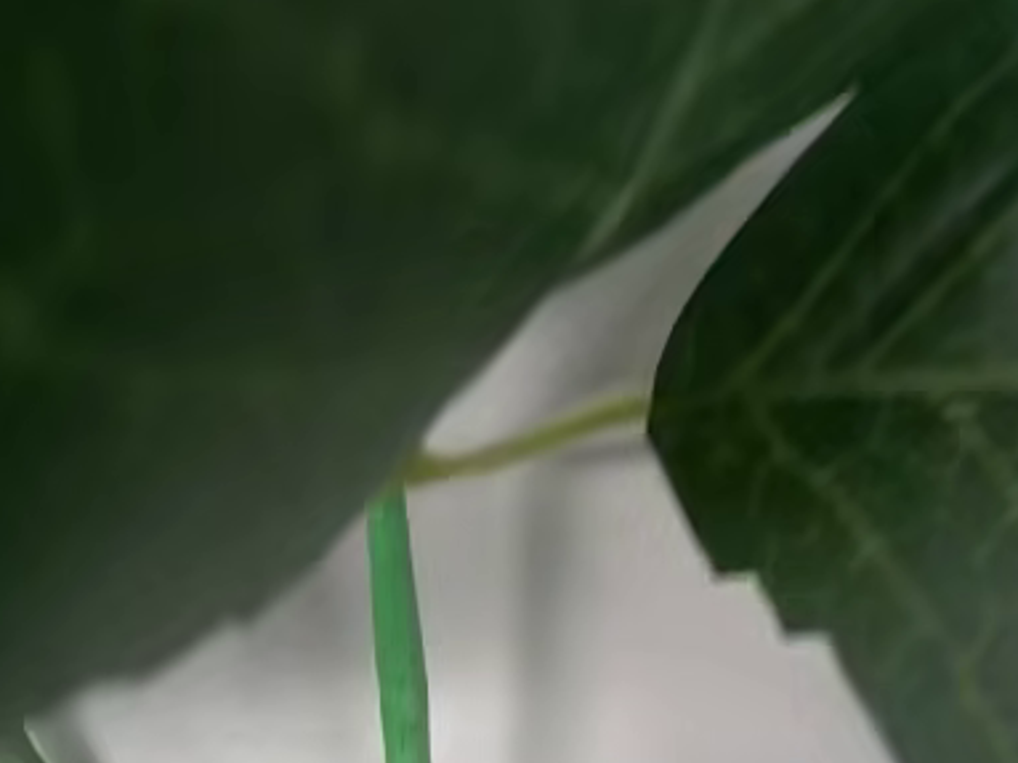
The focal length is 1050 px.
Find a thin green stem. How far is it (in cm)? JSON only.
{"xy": [617, 410], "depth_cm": 9.6}
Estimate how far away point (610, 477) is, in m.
0.098
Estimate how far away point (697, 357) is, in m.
0.088
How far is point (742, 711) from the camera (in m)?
0.105
